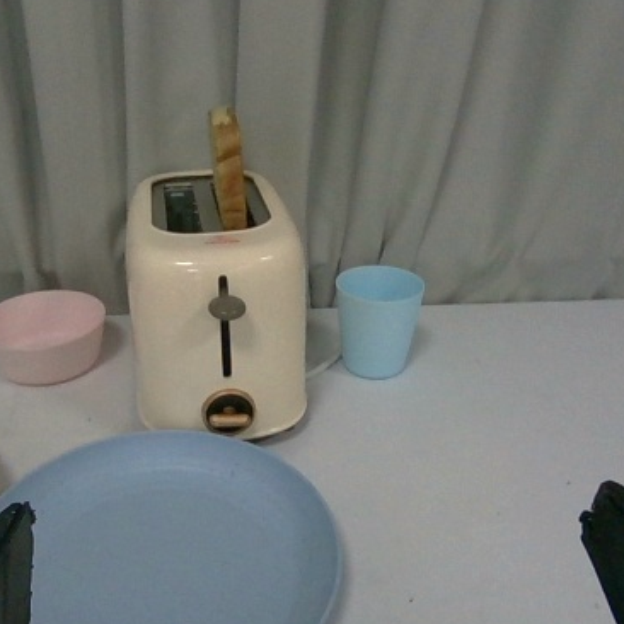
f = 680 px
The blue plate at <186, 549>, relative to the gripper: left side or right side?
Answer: My answer: left.
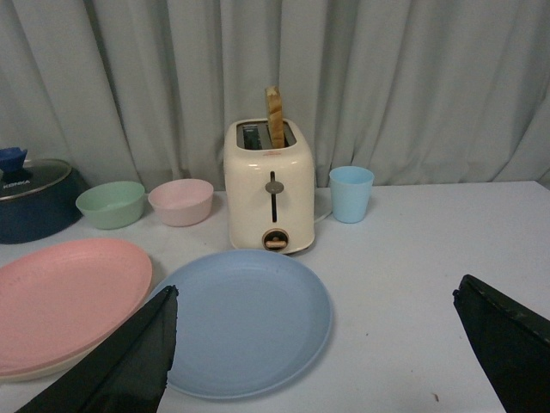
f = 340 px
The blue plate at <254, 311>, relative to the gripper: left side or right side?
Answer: My answer: left.
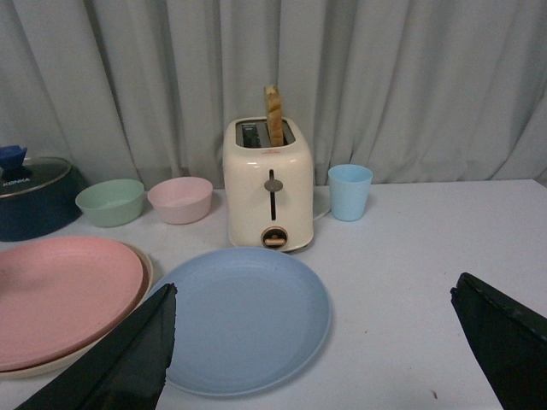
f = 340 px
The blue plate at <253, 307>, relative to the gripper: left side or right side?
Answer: My answer: left.
